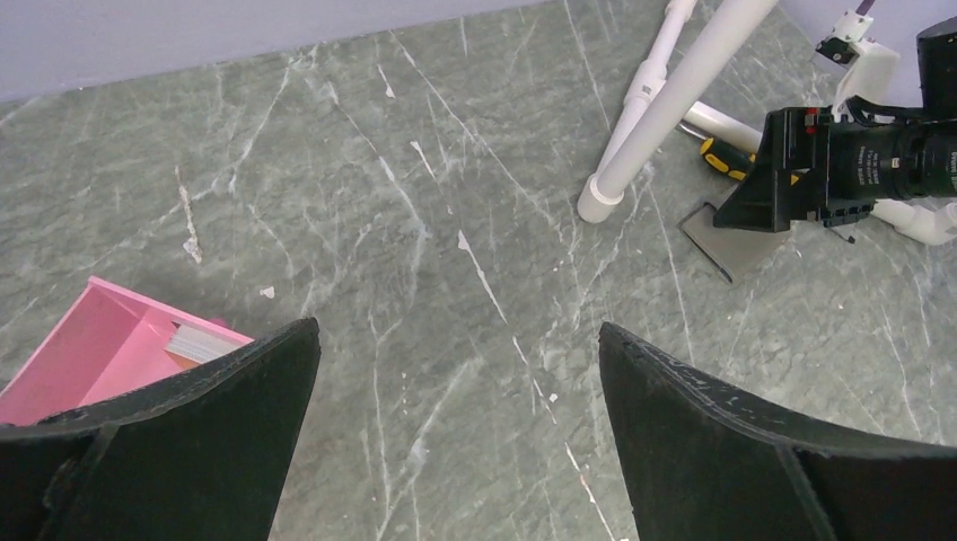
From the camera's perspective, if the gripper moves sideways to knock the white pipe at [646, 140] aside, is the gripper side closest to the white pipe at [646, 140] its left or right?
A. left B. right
B. right
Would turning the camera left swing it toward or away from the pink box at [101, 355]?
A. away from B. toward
B. toward
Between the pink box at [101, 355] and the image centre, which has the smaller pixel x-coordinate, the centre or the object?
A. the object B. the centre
A. the object
